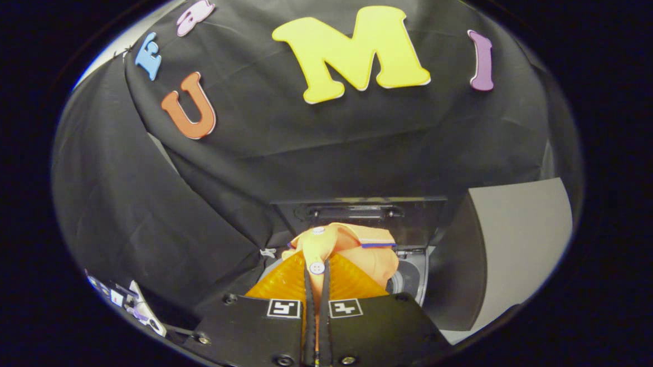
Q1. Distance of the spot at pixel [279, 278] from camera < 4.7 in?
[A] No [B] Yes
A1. B

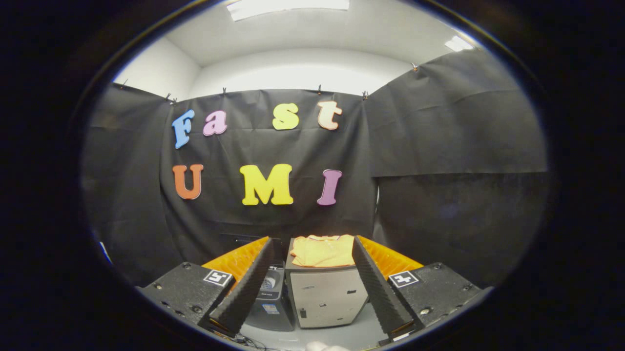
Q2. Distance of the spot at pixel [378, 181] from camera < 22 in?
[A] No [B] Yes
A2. A

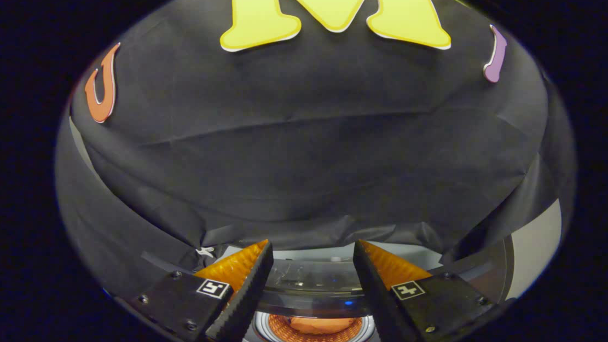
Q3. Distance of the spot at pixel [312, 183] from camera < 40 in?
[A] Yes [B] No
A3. A

